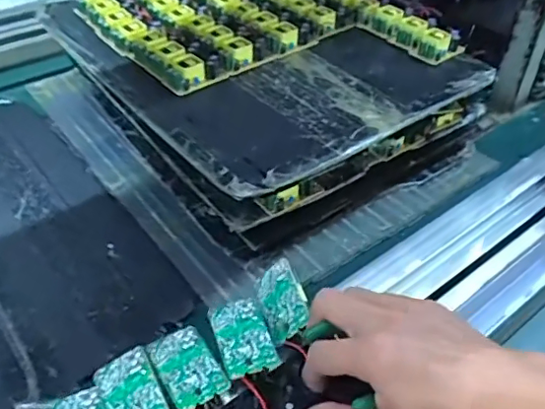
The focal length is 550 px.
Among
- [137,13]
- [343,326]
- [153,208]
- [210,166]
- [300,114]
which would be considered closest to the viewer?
[343,326]

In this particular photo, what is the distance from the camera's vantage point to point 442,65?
0.634 m

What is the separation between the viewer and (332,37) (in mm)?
689

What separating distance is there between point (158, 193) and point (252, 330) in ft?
0.935

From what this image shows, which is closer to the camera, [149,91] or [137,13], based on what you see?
[149,91]

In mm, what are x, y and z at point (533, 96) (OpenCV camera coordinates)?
(384, -159, 801)

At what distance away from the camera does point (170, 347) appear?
15.72 inches

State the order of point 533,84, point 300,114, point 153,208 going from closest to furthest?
point 300,114
point 153,208
point 533,84

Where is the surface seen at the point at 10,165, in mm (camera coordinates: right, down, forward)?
(-319, -48, 678)

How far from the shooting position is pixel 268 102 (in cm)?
57.1

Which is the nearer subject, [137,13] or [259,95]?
[259,95]

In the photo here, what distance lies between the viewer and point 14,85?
83.3 cm

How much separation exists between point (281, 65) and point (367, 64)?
0.101m

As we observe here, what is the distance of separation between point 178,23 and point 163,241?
268 mm

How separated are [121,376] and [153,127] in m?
0.246

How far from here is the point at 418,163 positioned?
2.080ft

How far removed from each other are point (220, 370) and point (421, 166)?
37.1cm

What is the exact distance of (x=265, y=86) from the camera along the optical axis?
595mm

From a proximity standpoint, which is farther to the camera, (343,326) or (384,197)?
(384,197)

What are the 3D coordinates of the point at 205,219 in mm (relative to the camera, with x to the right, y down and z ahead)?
(-73, 16, 606)

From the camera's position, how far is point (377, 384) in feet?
1.085

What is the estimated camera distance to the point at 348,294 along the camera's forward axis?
1.245 ft

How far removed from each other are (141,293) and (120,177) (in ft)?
0.628
